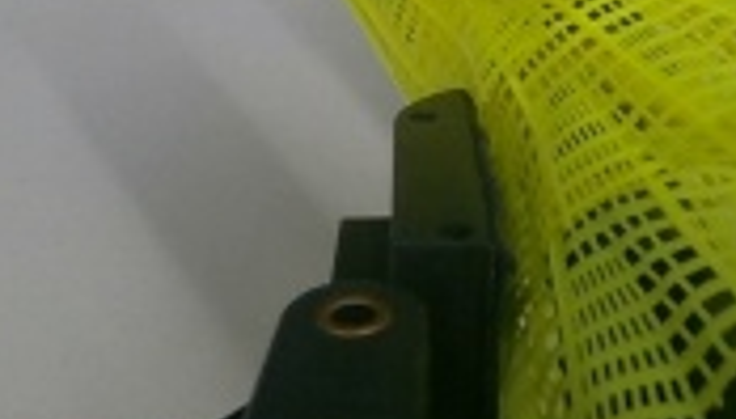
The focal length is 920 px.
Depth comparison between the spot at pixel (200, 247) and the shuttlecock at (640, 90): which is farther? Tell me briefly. The spot at pixel (200, 247) is the more distant one.
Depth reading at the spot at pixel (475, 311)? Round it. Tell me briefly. About 8 cm from the camera.
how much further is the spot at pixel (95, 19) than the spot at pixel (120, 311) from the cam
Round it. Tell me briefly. I'd say 4 cm.
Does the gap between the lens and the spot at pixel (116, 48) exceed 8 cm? Yes
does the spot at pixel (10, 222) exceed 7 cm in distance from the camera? Yes
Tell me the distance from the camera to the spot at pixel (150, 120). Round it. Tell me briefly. About 19 cm from the camera.
